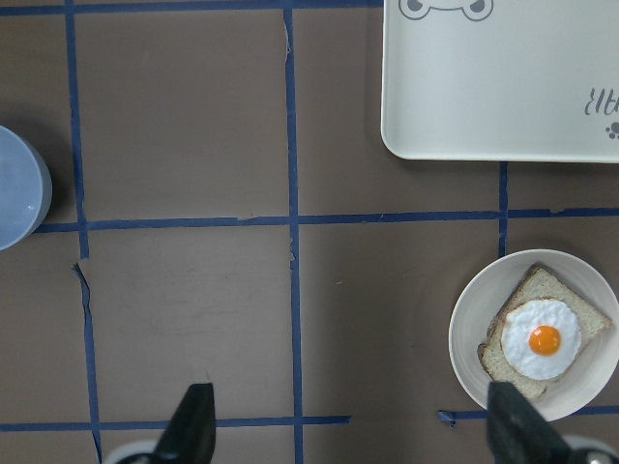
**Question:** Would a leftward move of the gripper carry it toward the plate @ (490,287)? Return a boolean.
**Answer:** False

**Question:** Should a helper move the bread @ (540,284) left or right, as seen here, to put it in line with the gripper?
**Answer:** Left.

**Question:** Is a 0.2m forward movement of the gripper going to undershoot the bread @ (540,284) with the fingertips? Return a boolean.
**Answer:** True

